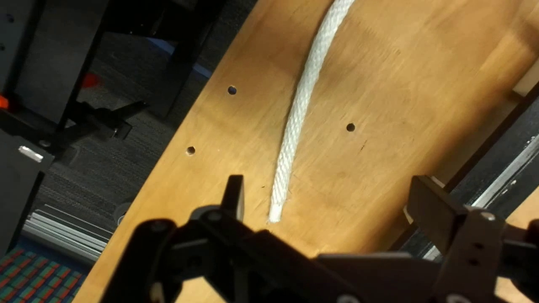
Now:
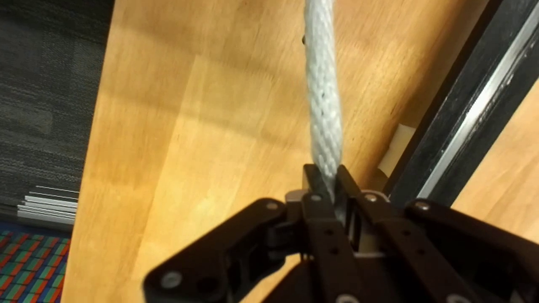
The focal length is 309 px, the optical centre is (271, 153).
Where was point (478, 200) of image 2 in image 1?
out of view
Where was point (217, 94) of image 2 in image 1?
hidden
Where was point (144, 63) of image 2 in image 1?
hidden
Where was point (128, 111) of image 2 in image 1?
hidden
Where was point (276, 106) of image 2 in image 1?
hidden
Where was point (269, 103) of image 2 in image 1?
hidden
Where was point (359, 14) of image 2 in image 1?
[305, 225]
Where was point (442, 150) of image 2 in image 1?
out of view
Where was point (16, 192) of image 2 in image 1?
[26, 204]
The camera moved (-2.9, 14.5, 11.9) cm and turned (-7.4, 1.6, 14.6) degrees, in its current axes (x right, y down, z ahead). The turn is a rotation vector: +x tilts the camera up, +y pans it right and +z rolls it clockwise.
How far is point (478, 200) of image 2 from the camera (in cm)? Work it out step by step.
Match in image 1: out of view, so can't triangulate
Depth by eye ~ 36.9 cm
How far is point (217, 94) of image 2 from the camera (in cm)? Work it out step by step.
Match in image 1: hidden, so can't triangulate
Depth by eye ~ 27.5 cm
